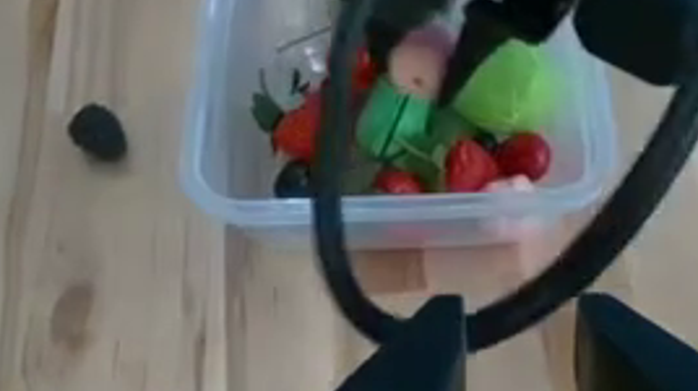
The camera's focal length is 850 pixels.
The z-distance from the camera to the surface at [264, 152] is 16 in.
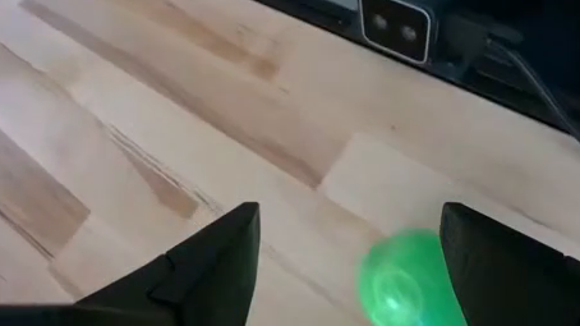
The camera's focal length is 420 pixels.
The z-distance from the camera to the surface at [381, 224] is 8 in.
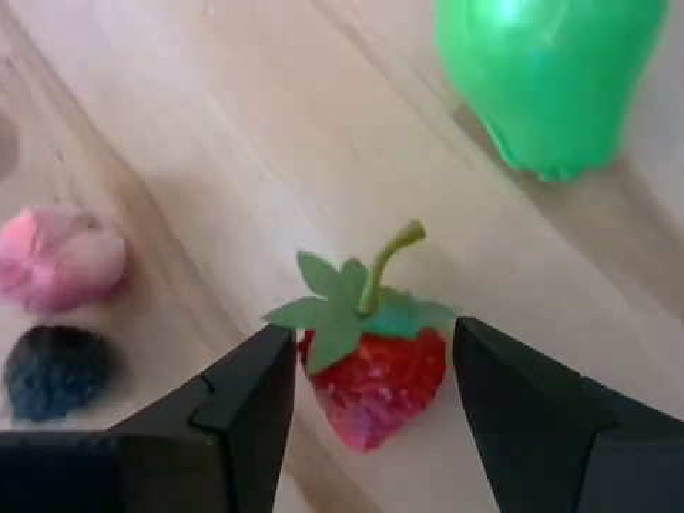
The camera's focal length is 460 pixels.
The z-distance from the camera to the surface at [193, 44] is 6 in.
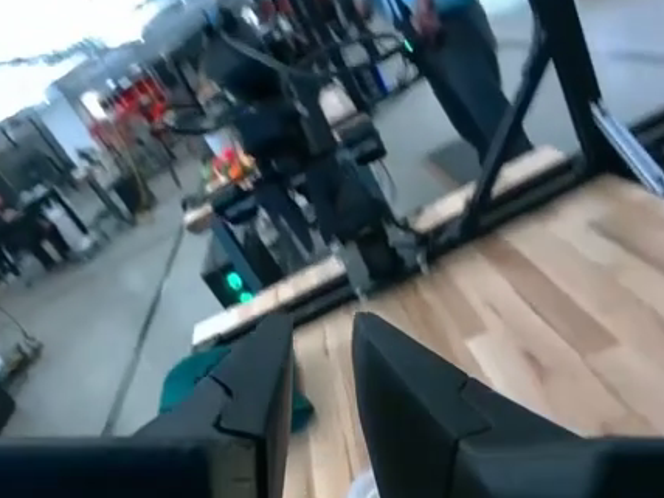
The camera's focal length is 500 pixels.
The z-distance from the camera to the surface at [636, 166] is 29 in.
